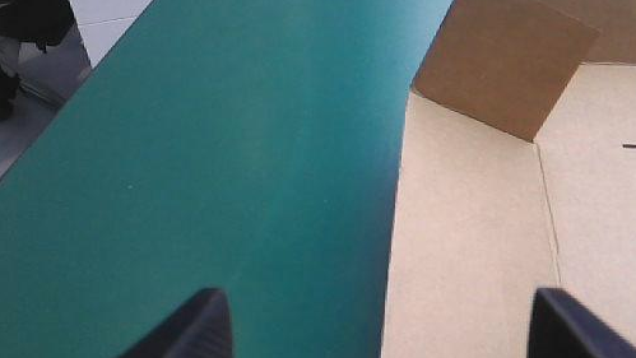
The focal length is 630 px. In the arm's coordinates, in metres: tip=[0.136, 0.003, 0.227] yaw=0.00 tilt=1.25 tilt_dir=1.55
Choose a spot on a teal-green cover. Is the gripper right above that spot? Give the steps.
Teal-green cover: at (232, 149)
Spot straight below the gripper: below the image
Error right in the image ≈ -0.101 m
Error up in the image ≈ 0.308 m
Image right, in the arm's axes = (cos(yaw), sin(yaw)) = (cos(0.00), sin(0.00)) = (1.000, 0.000)
Image up, in the arm's axes = (-sin(yaw), cos(yaw)) = (0.000, 1.000)
Move = error right × image right + error up × image up = -0.101 × (1.000, 0.000) + 0.308 × (0.000, 1.000) = (-0.101, 0.308) m
New position = tip + move = (0.136, 0.003) + (-0.101, 0.308) = (0.035, 0.311) m
Distance to move = √((-0.101)² + 0.308²) = 0.324 m
Lined up (within 0.02 m)? 0.324 ≥ 0.02, so no
